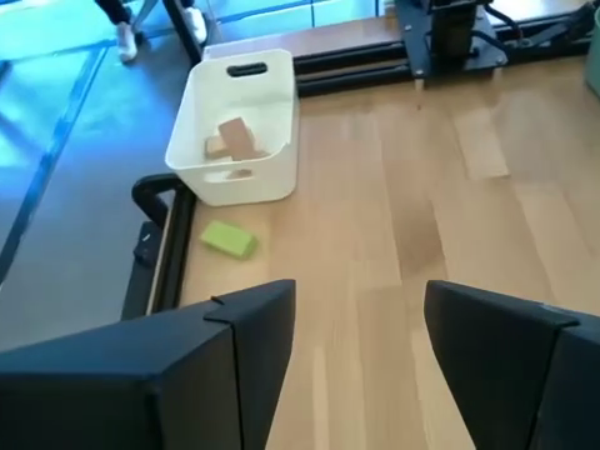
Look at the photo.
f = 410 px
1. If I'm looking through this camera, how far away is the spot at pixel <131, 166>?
roughly 2.0 m
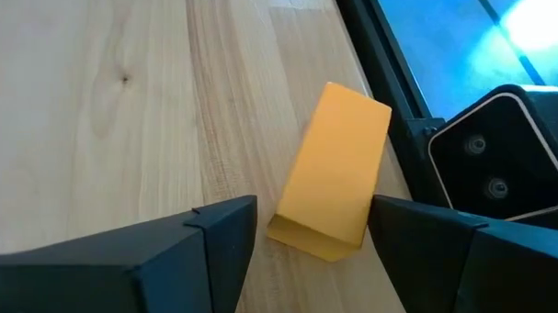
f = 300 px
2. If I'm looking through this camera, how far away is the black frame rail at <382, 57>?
roughly 0.2 m
